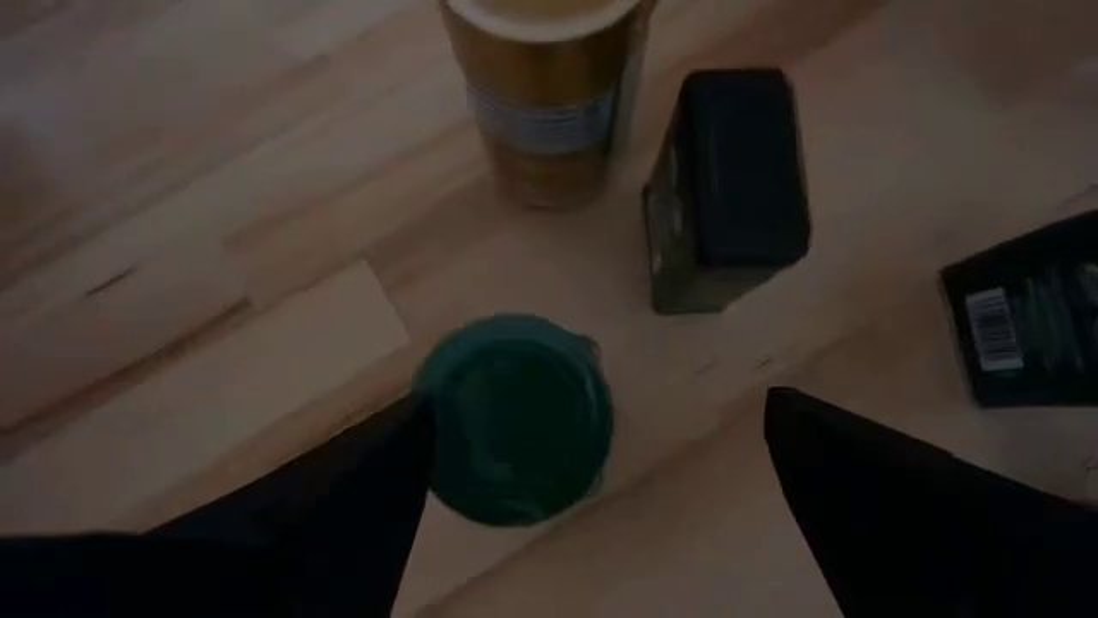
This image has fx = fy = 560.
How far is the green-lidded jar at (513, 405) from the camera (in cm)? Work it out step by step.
Real size ~ 4.5 cm
Endpoints: (497, 314), (535, 522)
Size in the image = sqrt((535 - 497)**2 + (522 - 314)**2) = 211 px
Depth = focal length * real size / size in the image = 560 * 4.5 / 211 = 11.9 cm
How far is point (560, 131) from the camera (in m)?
0.170
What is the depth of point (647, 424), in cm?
22.2
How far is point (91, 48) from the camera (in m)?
0.261
